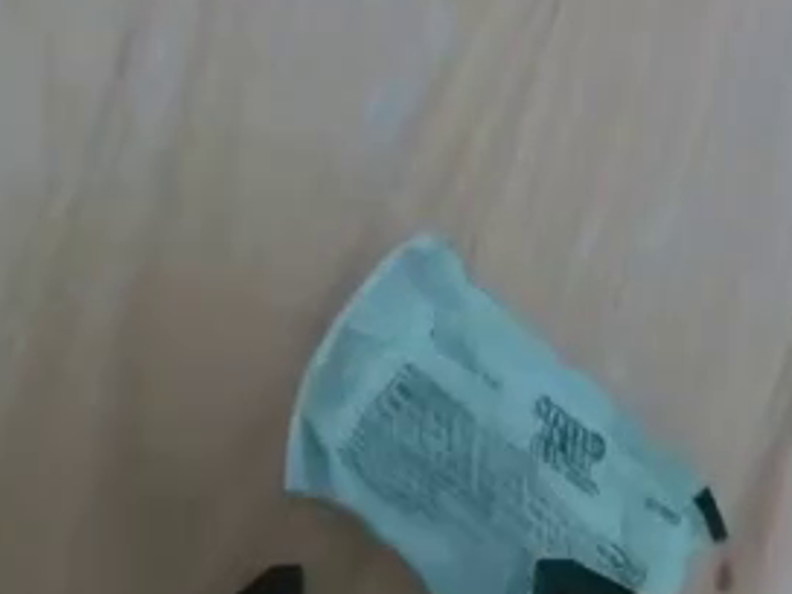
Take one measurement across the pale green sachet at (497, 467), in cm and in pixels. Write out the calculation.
Actual size ~ 3.2 cm
Opposite edges: (408, 564), (584, 374)
Apparent size = sqrt((584 - 408)**2 + (564 - 374)**2) = 259 px
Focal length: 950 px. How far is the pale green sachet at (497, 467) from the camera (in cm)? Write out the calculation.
Distance = focal length * actual size / apparent size = 950 * 3.2 / 259 = 11.7 cm
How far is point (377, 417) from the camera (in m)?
0.112
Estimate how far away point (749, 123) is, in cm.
12.1
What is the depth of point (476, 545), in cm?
11.7
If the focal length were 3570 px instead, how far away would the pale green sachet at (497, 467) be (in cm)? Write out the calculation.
Distance = focal length * actual size / apparent size = 3570 * 3.2 / 259 = 44.1 cm
